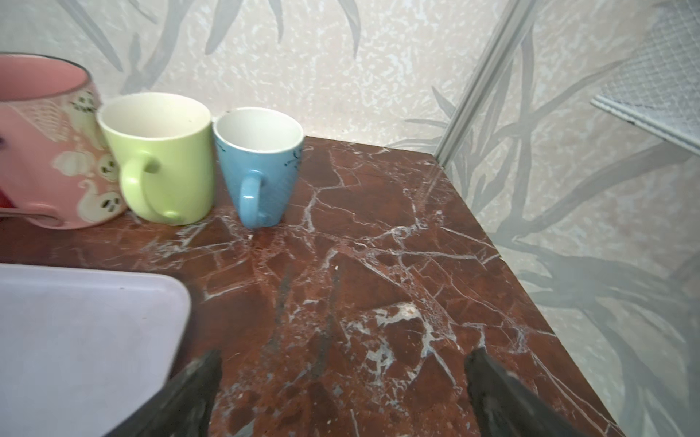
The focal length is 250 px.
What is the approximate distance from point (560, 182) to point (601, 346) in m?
0.192

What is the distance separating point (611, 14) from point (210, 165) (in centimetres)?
49.1

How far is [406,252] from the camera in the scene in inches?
12.32

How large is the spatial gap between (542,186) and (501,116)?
0.475 ft

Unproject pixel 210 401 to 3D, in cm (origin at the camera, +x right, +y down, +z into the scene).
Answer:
(-4.5, 5.9, 8.6)

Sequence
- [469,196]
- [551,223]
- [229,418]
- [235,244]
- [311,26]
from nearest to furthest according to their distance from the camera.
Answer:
1. [229,418]
2. [235,244]
3. [551,223]
4. [311,26]
5. [469,196]

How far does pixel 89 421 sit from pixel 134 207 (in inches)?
5.12

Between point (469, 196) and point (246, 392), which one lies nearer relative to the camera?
point (246, 392)

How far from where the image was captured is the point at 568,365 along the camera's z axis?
9.99 inches

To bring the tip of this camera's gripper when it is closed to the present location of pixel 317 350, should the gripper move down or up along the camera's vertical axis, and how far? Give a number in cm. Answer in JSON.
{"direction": "down", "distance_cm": 5.4}

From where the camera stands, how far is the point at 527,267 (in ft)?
1.223

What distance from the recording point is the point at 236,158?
0.210 m

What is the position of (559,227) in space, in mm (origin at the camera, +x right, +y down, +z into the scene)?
(299, 9, 336)

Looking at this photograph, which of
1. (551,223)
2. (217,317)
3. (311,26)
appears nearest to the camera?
(217,317)

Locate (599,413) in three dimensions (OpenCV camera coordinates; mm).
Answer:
(240, 167, 227)

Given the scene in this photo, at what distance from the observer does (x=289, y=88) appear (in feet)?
1.446

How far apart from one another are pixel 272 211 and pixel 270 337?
0.385 ft

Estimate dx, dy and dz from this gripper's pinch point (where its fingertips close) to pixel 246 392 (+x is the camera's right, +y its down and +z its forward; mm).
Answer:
(-68, 68, 87)

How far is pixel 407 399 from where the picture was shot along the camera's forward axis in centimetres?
20.1

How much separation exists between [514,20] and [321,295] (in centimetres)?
49.5

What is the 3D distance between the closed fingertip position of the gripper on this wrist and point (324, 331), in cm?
13.7

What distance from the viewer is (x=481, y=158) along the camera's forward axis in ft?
1.547

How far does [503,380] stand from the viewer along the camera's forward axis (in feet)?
0.242

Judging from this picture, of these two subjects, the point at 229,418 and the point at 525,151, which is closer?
the point at 229,418

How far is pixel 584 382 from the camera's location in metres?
0.246

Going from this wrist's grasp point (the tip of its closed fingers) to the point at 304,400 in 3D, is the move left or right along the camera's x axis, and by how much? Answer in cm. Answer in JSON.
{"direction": "left", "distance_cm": 2.6}

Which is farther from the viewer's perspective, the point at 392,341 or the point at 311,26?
the point at 311,26
